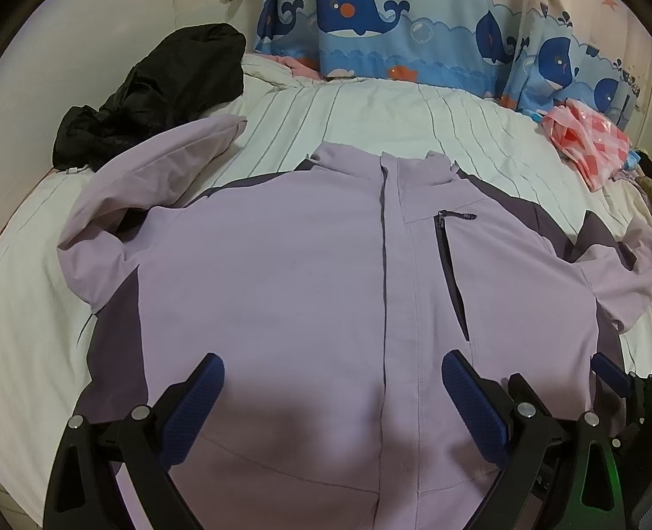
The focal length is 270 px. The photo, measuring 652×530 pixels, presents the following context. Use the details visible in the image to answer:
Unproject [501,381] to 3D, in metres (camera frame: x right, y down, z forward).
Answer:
(0.130, 0.084, 0.155)

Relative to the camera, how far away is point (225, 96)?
0.515 m

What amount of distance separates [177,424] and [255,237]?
0.167 metres

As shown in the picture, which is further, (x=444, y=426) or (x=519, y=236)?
(x=519, y=236)

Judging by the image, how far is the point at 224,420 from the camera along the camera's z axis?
0.433ft

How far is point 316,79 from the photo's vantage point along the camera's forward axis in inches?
28.24

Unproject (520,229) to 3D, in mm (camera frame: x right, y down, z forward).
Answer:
(238, -48, 267)

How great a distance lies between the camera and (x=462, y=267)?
0.235 metres

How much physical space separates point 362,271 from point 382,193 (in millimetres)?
121

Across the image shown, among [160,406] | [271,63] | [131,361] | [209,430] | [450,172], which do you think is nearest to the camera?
[160,406]

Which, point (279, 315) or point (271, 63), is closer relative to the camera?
point (279, 315)

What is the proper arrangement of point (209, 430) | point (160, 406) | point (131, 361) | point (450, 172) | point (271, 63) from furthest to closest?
point (271, 63) → point (450, 172) → point (131, 361) → point (209, 430) → point (160, 406)

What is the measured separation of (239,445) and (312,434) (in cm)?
4.4

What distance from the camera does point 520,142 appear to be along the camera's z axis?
0.498 metres

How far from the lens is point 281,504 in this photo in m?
0.108

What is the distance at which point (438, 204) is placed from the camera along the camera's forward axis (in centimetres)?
28.4

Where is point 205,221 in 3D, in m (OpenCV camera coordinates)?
(-0.106, -0.039, 0.218)

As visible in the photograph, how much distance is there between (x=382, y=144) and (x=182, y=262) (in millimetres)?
434

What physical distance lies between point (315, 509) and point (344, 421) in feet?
0.200

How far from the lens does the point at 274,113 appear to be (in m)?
0.557

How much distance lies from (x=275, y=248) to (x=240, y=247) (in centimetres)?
2.9

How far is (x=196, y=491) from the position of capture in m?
0.105

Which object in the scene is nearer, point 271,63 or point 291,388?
point 291,388
